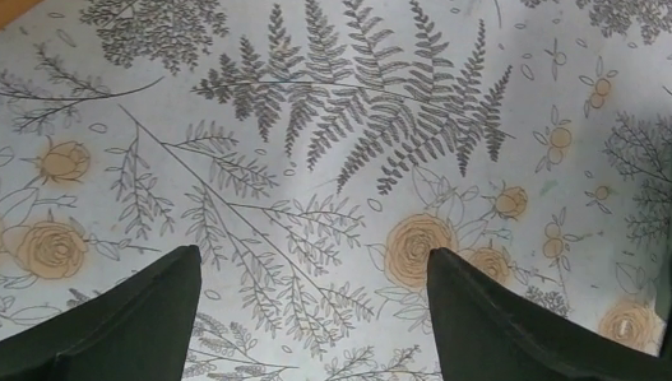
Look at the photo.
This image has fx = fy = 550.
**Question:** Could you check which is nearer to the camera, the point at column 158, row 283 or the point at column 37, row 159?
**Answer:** the point at column 158, row 283

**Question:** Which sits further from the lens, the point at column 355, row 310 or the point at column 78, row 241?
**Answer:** the point at column 355, row 310

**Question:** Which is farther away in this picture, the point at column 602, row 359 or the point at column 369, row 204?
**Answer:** the point at column 369, row 204

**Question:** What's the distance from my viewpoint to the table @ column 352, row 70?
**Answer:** 260 mm

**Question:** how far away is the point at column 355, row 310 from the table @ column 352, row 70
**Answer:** 119 mm

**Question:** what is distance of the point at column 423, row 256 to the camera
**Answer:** 285 mm

